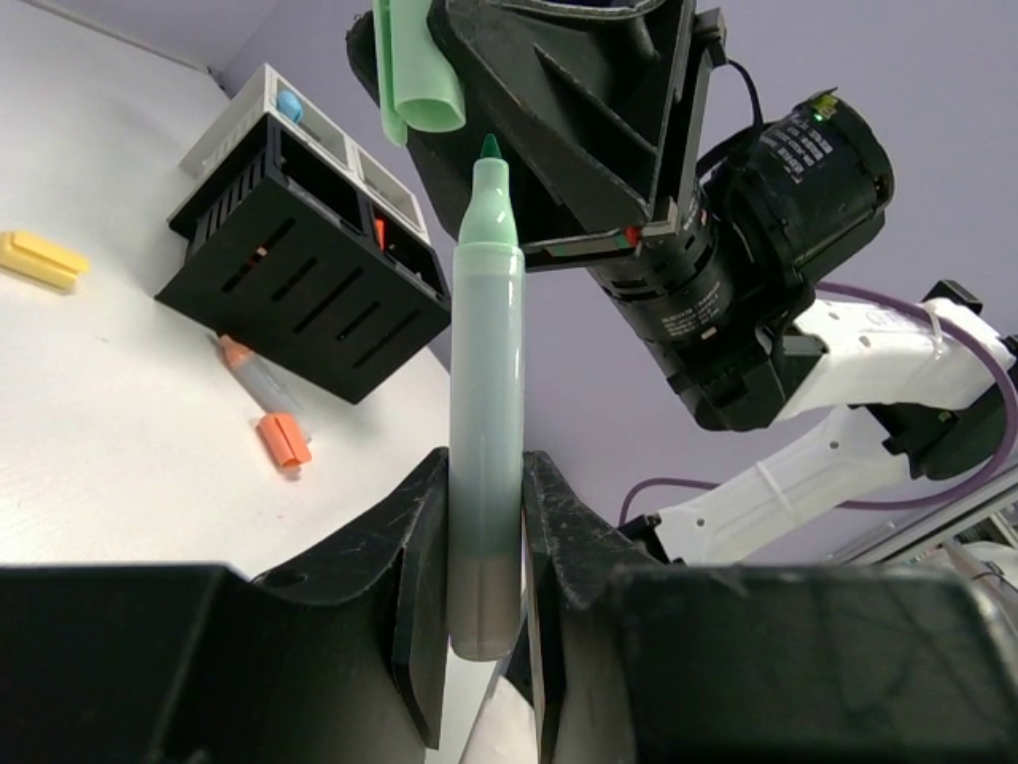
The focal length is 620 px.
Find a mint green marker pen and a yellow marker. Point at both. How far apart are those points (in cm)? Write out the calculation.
Mint green marker pen: at (485, 428), depth ≈ 12.0 cm
Yellow marker: at (26, 253), depth ≈ 35.6 cm
Offset across the image ≈ 29.0 cm
Depth offset = 35.6 − 12.0 = 23.6 cm
Distance = √(offset across the image² + depth offset²) = √(29.0² + 23.6²) = 37.4 cm
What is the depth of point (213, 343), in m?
0.465
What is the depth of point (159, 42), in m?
0.730
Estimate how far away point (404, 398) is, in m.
0.659
